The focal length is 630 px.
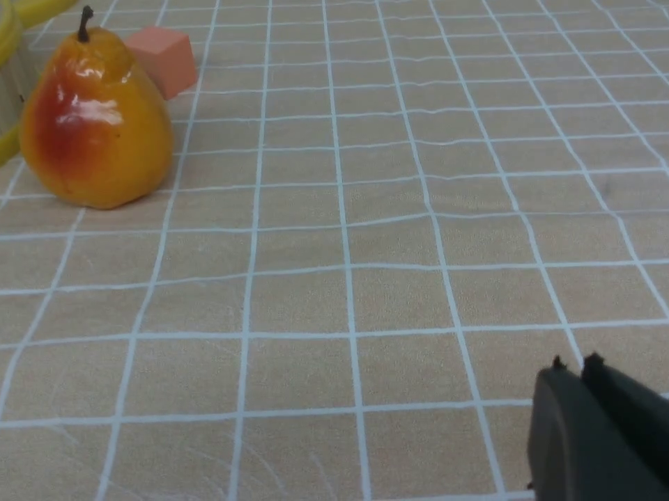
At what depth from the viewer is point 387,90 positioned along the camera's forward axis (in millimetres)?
465

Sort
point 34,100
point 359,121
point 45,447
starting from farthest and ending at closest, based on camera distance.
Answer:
point 359,121 → point 34,100 → point 45,447

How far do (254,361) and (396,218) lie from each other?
0.400 ft

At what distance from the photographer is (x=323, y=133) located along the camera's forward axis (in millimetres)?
420

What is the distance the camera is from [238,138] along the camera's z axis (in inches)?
16.41

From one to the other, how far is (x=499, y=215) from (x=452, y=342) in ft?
0.326

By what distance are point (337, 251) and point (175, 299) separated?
0.086 meters

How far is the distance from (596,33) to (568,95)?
11.6 centimetres

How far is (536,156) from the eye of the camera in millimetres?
395

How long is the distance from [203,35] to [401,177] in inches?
10.41

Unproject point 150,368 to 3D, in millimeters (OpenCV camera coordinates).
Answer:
(-79, 51, 269)

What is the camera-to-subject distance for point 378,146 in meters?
0.407

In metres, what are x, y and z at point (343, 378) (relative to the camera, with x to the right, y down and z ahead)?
(0.004, 0.054, 0.265)

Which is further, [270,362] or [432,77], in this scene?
[432,77]

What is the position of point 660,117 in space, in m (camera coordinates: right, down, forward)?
(0.216, -0.088, 0.429)

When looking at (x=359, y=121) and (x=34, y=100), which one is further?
(x=359, y=121)

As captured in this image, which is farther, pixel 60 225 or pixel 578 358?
pixel 60 225

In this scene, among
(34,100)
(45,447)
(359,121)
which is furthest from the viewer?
(359,121)

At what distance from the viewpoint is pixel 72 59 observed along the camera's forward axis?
0.312m

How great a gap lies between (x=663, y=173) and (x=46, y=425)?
0.353 meters

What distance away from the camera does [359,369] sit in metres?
0.269

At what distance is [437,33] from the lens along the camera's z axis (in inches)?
21.27

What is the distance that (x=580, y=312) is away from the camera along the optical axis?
0.295 m
